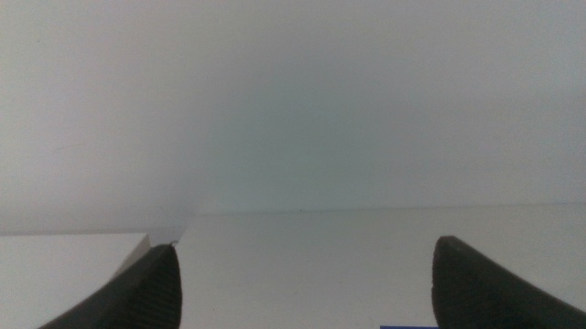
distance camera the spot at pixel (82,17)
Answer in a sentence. The spot at pixel (82,17) lies at roughly 57.1 centimeters from the camera.
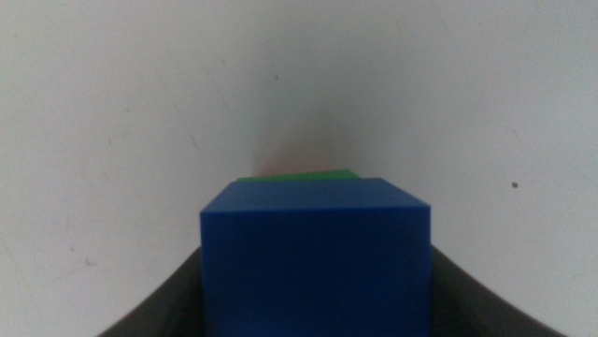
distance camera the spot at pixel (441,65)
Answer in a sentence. The spot at pixel (441,65) lies at roughly 23.5 centimeters from the camera.
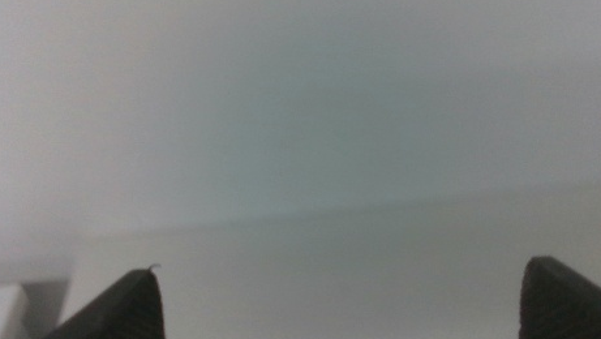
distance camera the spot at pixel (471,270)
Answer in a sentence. The spot at pixel (471,270) lies at roughly 62.1 centimeters from the camera.
